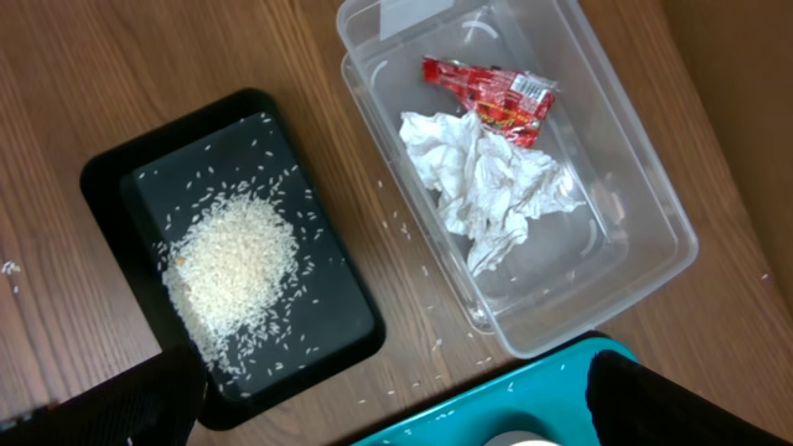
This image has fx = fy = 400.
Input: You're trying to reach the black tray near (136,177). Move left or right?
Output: left
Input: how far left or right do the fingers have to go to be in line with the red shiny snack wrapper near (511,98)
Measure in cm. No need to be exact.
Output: right: 11 centimeters
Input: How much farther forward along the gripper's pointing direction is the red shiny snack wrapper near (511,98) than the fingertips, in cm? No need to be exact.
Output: 33 centimeters
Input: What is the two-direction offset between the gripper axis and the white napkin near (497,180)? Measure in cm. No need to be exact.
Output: right: 9 centimeters, down: 6 centimeters
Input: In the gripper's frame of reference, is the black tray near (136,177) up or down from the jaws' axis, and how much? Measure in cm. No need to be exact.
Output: down: 6 centimeters
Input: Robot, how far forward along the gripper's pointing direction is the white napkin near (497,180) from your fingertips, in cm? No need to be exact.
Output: 29 centimeters
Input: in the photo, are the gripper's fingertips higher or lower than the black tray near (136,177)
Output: lower
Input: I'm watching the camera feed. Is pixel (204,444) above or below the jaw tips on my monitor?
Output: below
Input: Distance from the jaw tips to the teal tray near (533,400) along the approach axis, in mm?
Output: 224 millimeters
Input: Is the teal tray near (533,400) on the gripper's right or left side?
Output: right
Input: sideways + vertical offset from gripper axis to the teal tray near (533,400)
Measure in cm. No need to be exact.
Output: right: 14 centimeters, down: 28 centimeters
